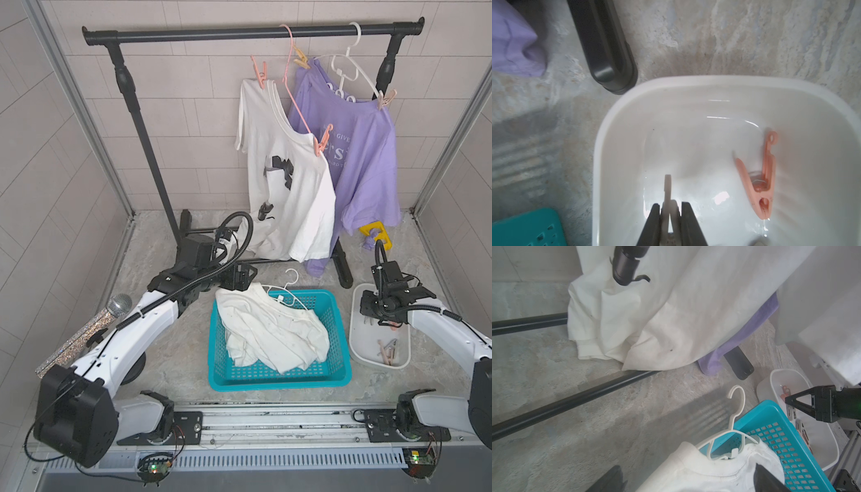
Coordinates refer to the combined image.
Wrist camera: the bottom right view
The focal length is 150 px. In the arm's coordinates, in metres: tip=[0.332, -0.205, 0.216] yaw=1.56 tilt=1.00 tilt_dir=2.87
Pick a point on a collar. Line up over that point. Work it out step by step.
Collar: pixel (692, 458)
Going straight down, the gripper lands at: (662, 469)
Offset right in the image ≈ 0.035 m
Offset up in the image ≈ 0.009 m
Image right, in the arm's axes = (cos(yaw), sin(yaw)) = (cos(1.56), sin(1.56)) = (0.011, 1.000)
Image up, in the arm's axes = (-sin(yaw), cos(yaw)) = (-1.000, 0.011)
Move = offset right × image right + offset up × image up = 0.035 × (0.011, 1.000) + 0.009 × (-1.000, 0.011) = (-0.009, 0.035) m
Target = tip + move = (0.332, -0.205) + (-0.009, 0.035) = (0.323, -0.170) m
Distance to move = √((-0.009)² + 0.035²) = 0.036 m
Already lined up (within 0.02 m)? 0.036 ≥ 0.02, so no
